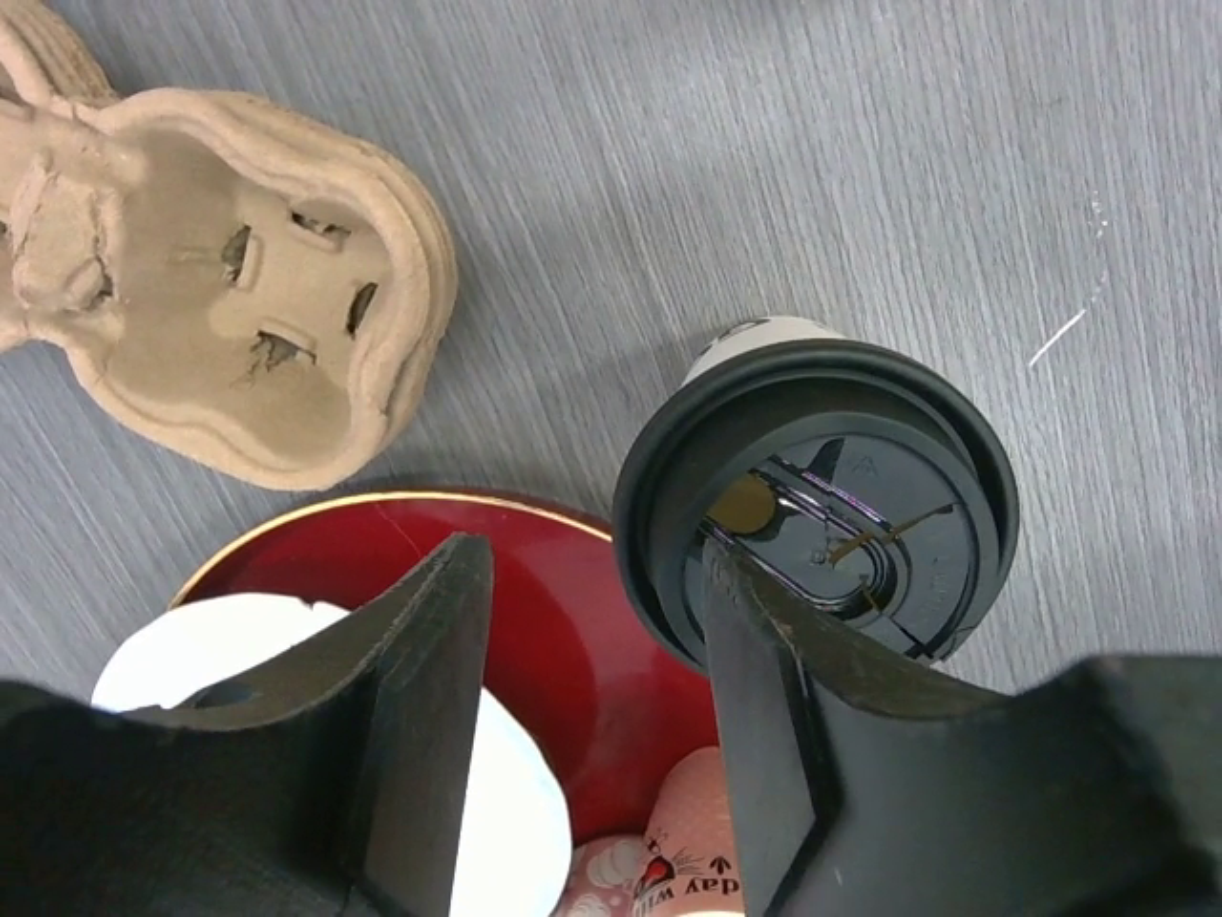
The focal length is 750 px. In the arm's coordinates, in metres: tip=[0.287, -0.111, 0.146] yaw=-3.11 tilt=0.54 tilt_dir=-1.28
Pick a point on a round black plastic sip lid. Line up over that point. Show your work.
Round black plastic sip lid: pixel (833, 457)
Spot straight below the gripper: (611, 511)
Gap right in the picture ≈ 0.046 m
Gap up in the picture ≈ 0.019 m
Picture right, in the arm's axes = (cos(yaw), sin(yaw)) = (cos(-3.11), sin(-3.11)) = (-1.000, -0.032)
Picture up, in the arm's axes = (-sin(yaw), cos(yaw)) = (0.032, -1.000)
Move = gap right * picture right + gap up * picture up = 0.046 * (-1.000, -0.032) + 0.019 * (0.032, -1.000) = (-0.045, -0.020) m
Goal = tip + move = (0.287, -0.111) + (-0.045, -0.020) = (0.242, -0.131) m
Length of the move = sqrt((-0.045)^2 + (-0.020)^2) = 0.049 m
Already lined up (within 0.02 m)? 0.049 >= 0.02, so no
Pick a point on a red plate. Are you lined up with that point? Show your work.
Red plate: pixel (613, 711)
Spot straight below the gripper: (611, 511)
Gap right in the picture ≈ -0.015 m
Gap up in the picture ≈ -0.144 m
Picture right, in the arm's axes = (cos(yaw), sin(yaw)) = (cos(-3.11), sin(-3.11)) = (-1.000, -0.032)
Picture up, in the arm's axes = (-sin(yaw), cos(yaw)) = (0.032, -1.000)
Move = gap right * picture right + gap up * picture up = -0.015 * (-1.000, -0.032) + (-0.144) * (0.032, -1.000) = (0.010, 0.144) m
Goal = tip + move = (0.287, -0.111) + (0.010, 0.144) = (0.297, 0.033) m
Length of the move = sqrt(0.010^2 + 0.144^2) = 0.144 m
Lined up (within 0.02 m)? 0.144 >= 0.02, so no
